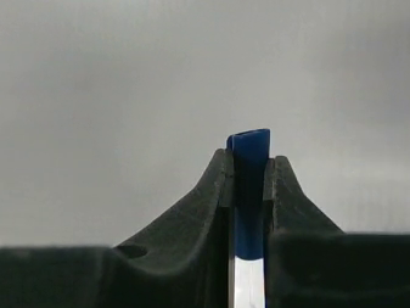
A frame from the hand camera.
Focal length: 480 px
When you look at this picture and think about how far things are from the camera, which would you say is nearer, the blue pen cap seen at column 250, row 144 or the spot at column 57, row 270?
The spot at column 57, row 270
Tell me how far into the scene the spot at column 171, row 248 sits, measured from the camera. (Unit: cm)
8 centimeters
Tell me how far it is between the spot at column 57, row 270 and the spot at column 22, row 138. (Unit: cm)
25 centimeters
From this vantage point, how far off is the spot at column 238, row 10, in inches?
9 inches
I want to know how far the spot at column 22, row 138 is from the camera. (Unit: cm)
27 centimeters
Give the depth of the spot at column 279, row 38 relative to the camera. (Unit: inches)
9 inches
